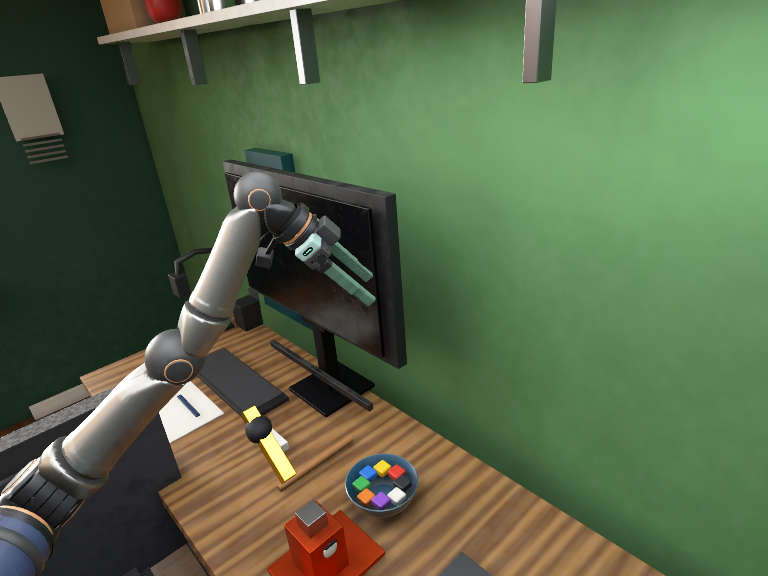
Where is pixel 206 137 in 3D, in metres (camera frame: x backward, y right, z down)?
(-2.412, -0.866, -0.734)

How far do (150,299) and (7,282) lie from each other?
77.5cm

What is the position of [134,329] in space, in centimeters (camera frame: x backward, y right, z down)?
(-326.5, -164.7, 27.4)

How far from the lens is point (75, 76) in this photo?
2.670 m

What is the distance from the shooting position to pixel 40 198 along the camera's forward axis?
8.900 feet

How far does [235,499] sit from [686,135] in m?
1.369

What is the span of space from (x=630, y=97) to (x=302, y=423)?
1.276 metres

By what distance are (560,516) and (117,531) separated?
1.172 meters

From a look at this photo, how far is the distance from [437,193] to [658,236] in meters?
0.606

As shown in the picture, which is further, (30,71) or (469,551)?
(30,71)

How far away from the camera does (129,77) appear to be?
2.273m

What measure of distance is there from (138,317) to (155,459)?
2.159 metres

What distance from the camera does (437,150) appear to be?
1380 mm

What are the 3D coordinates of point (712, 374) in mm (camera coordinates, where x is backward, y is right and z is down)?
(-1049, 697, 184)

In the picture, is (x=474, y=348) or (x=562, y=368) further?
(x=474, y=348)

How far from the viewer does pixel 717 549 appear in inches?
46.77

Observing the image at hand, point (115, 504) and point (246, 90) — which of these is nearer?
point (115, 504)

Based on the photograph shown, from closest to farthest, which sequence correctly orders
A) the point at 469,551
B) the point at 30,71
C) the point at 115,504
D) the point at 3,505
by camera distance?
the point at 3,505 → the point at 469,551 → the point at 115,504 → the point at 30,71

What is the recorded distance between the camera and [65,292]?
115.12 inches

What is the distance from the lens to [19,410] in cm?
292.9

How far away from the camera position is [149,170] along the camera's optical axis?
3.058 meters

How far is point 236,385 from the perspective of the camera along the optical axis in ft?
5.809

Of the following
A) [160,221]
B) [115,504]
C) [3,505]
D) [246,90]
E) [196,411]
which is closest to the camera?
[3,505]
